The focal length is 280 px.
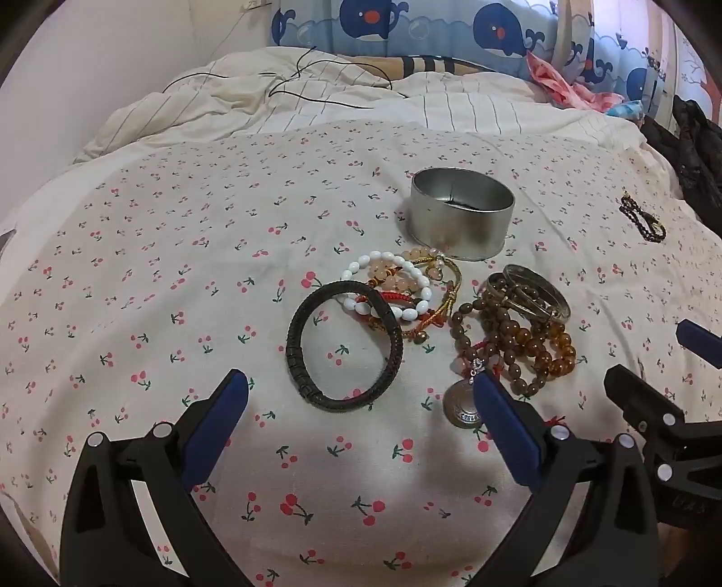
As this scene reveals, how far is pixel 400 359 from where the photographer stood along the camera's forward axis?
151 mm

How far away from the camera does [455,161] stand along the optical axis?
1.085ft

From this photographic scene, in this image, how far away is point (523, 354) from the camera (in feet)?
0.51

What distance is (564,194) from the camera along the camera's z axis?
0.28m

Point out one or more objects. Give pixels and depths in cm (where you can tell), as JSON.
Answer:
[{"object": "cloth", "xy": [180, 270], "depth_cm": 20.7}, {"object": "tin", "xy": [462, 219], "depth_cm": 19.9}, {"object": "white beads", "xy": [387, 289]}]

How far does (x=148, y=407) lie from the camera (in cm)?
13.4

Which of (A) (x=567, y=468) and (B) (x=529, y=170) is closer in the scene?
(A) (x=567, y=468)

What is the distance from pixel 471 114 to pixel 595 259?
427 mm

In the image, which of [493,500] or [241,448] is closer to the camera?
[493,500]

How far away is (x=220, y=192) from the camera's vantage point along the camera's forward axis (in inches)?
11.76

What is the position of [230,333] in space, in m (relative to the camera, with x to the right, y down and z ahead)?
(-0.089, 0.027, 0.177)

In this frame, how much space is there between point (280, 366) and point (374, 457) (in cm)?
7.9

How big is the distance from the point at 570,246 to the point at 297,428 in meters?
0.28

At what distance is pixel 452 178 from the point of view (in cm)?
26.0

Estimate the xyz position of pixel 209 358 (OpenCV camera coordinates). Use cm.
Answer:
(-10.1, 4.3, 16.5)

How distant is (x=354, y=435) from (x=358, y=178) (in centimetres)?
27.9

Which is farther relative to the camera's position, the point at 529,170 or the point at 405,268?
the point at 529,170

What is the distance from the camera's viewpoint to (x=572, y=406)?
12.4 centimetres
